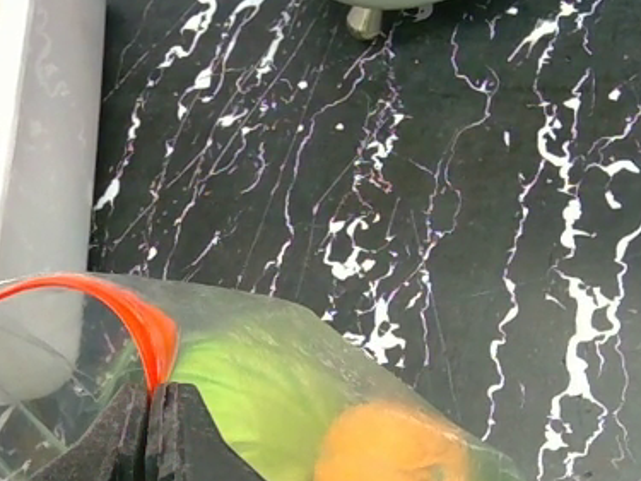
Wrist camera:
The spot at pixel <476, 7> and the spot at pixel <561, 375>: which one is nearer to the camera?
the spot at pixel <561, 375>
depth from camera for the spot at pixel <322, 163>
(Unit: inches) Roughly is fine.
19 in
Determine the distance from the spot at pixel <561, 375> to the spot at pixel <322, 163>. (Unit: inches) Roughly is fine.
8 in
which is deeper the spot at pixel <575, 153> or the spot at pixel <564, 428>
the spot at pixel <575, 153>
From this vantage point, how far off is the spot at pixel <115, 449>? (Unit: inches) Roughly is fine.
4 in
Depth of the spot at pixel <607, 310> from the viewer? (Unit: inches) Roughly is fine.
15 in
